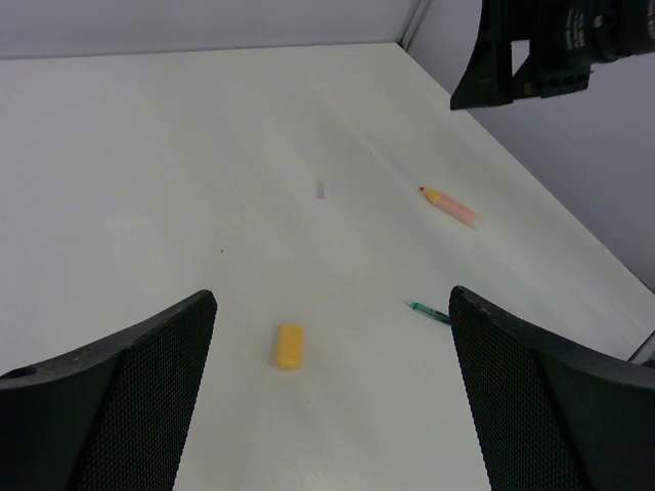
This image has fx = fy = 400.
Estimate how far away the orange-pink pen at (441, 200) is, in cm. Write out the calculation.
True span ≈ 9.9 cm
Edge pixels: (419, 188), (479, 223)
Span in the image = √((479 - 419)² + (223 - 188)²) = 69 px
Distance = focal length × true span / span in the image = 400 × 9.9 / 69 = 57.4 cm
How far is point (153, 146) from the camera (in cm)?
47.7
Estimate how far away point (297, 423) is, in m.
0.34
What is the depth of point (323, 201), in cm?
50.9
